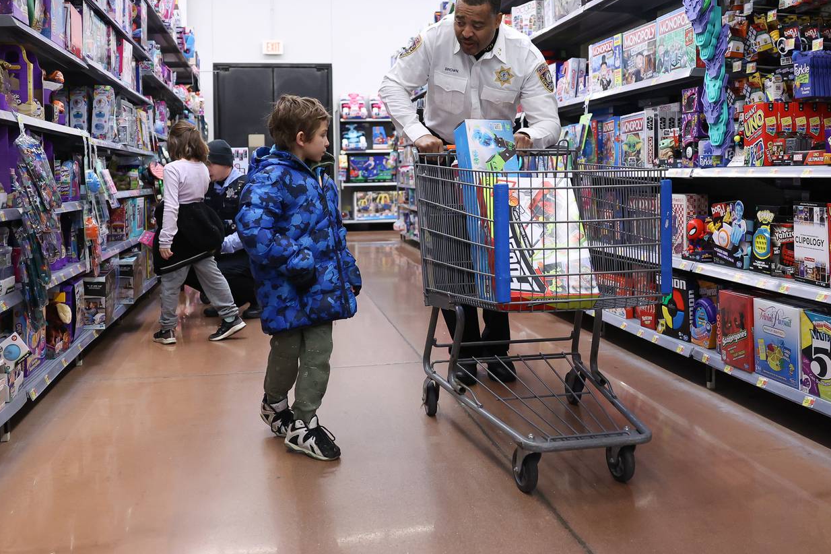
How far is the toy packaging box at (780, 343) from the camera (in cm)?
260.0
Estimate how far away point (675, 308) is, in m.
3.248
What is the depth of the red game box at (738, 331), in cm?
281.4
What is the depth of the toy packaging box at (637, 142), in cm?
370.5
